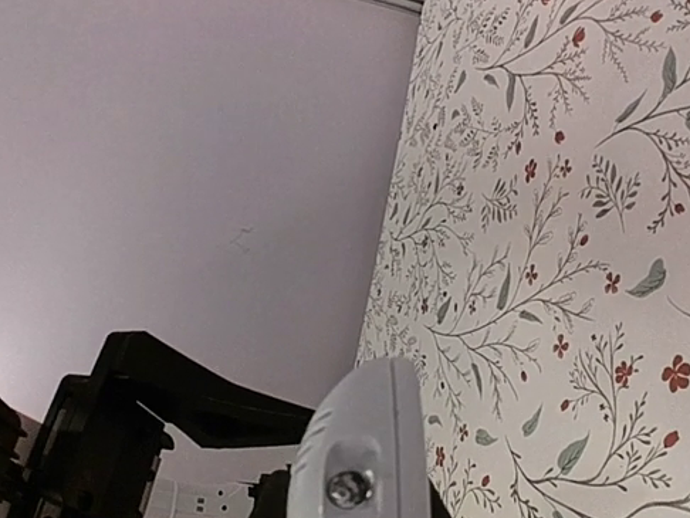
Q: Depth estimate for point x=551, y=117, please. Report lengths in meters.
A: 0.315 m.
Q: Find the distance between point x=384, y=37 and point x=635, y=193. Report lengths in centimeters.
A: 63.2 cm.
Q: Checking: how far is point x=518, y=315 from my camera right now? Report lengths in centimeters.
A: 32.3 cm.
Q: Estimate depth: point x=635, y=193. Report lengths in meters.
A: 0.225 m.
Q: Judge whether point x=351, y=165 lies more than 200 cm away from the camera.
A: No.
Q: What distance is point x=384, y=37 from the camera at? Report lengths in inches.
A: 29.7 in.
